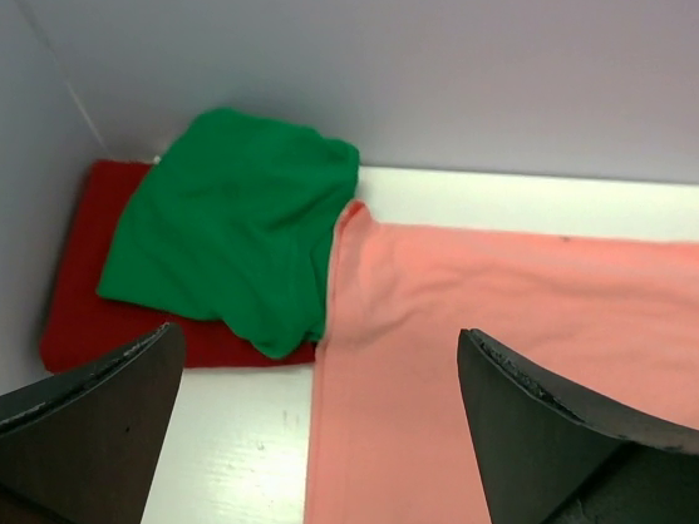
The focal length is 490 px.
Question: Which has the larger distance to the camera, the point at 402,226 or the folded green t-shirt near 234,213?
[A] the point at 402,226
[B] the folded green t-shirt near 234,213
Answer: A

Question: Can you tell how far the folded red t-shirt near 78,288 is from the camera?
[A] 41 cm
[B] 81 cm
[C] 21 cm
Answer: A

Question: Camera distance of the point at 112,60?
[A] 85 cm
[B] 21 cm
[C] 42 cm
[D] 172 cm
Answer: C

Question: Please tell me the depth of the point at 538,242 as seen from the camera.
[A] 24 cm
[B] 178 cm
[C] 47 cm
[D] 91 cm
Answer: C

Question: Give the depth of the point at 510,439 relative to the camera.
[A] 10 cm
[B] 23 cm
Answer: A

